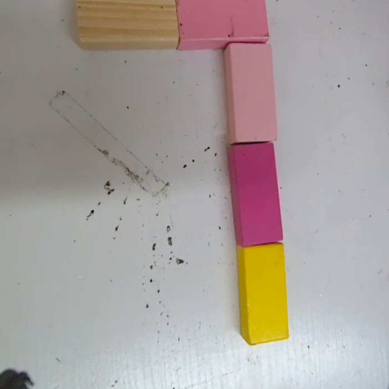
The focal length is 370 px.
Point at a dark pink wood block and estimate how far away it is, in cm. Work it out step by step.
Pixel: (256, 193)
Edge pixels: (231, 196), (278, 191)
Size in the image = √((278 - 231)² + (196 - 191)²) = 47 px
Real size ≈ 3.1 cm
Depth = focal length · real size / size in the image = 370 · 3.1 / 47 = 24.4 cm
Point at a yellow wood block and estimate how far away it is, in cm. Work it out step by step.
Pixel: (263, 292)
Edge pixels: (239, 295), (285, 293)
Size in the image = √((285 - 239)² + (295 - 293)²) = 46 px
Real size ≈ 3.0 cm
Depth = focal length · real size / size in the image = 370 · 3.0 / 46 = 24.1 cm
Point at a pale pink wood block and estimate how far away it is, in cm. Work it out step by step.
Pixel: (252, 92)
Edge pixels: (247, 43), (253, 142)
Size in the image = √((253 - 247)² + (142 - 43)²) = 99 px
Real size ≈ 6.1 cm
Depth = focal length · real size / size in the image = 370 · 6.1 / 99 = 22.8 cm
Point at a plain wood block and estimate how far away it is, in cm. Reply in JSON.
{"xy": [126, 18], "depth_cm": 22.4}
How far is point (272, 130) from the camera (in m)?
0.24
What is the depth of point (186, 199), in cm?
24.2
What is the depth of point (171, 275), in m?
0.24
